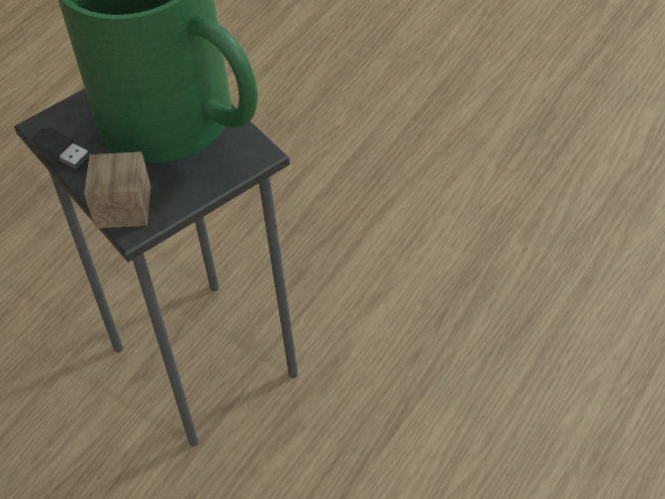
Tell me the depth offset from the block seen at (118, 190) to the spot at pixel (250, 194).

34.0cm.

The mug seen at (158, 73) — depth?

60.4cm.

Estimate the distance from the camera to the spot at pixel (185, 130).

64.1cm.

I'd like the distance from the camera to the spot at pixel (135, 92).

61.2cm.

Could you check which is nearer to the camera, the spot at pixel (529, 191) or the spot at pixel (284, 163)?

The spot at pixel (284, 163).

Are the camera and the spot at pixel (201, 220) less than 100cm apart?

Yep.

